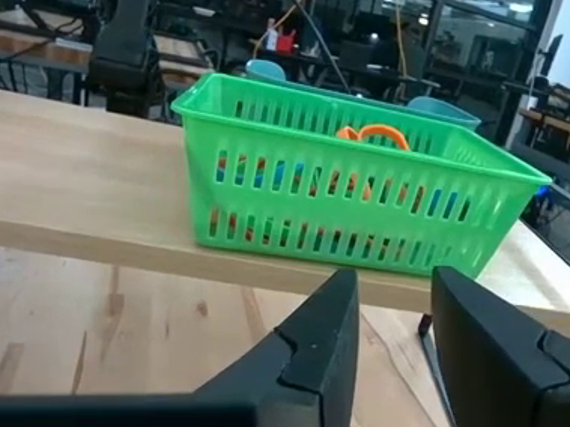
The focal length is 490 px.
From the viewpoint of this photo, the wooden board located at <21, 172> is 0.236 meters away.
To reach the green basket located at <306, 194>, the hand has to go left.
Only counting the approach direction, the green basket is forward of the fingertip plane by 0.088 meters.
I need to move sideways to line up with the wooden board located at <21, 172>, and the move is 0.173 meters to the left.
